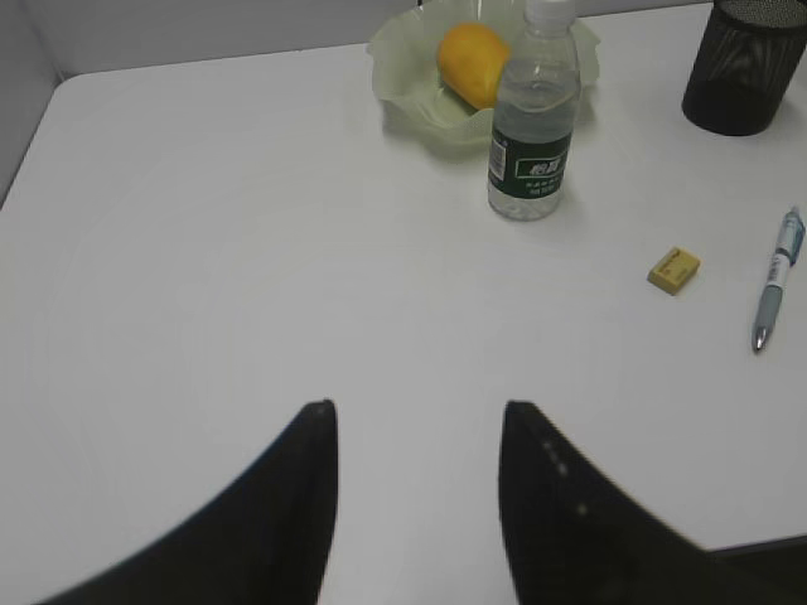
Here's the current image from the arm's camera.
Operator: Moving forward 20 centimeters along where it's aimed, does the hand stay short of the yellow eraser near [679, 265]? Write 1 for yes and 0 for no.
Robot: 1
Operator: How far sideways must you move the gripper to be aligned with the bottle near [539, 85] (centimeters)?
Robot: 8.5 centimeters right
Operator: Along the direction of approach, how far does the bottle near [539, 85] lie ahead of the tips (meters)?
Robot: 0.335 meters
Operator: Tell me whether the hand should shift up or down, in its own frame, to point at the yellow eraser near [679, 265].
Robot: down
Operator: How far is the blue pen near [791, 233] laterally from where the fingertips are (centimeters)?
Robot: 28.0 centimeters right
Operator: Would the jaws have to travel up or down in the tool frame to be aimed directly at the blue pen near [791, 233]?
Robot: down
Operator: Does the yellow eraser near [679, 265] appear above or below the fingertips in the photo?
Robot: above
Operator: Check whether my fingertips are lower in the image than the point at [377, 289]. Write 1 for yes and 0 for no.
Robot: 1
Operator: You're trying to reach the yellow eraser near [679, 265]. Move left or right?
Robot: right
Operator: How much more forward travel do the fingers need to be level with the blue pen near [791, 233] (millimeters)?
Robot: 345 millimeters
